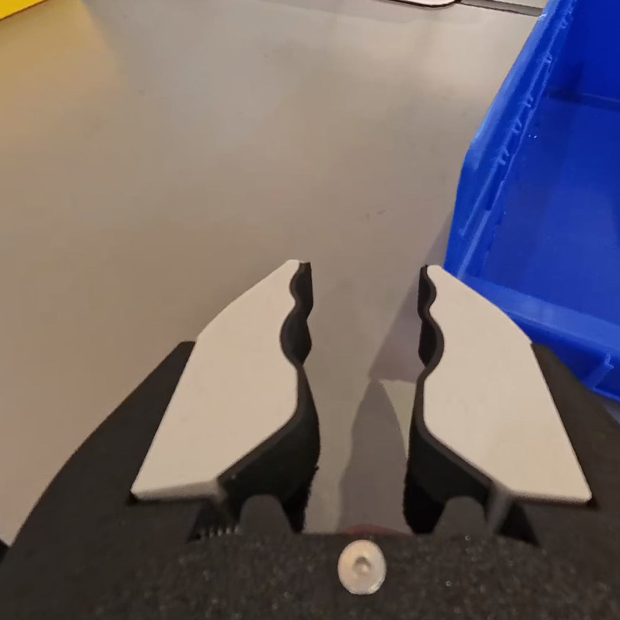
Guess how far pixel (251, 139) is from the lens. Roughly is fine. 31 centimeters.
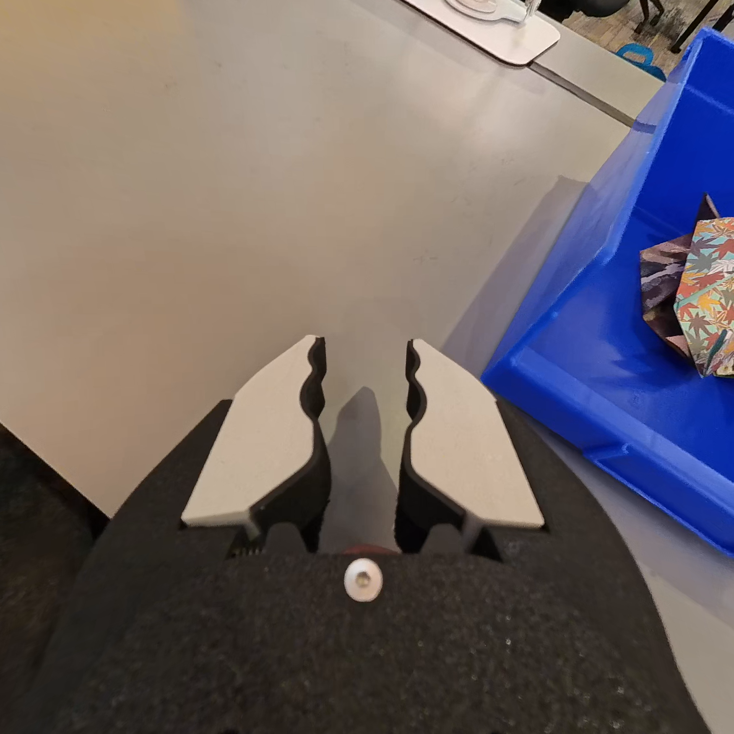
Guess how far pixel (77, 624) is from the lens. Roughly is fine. 5 centimeters.
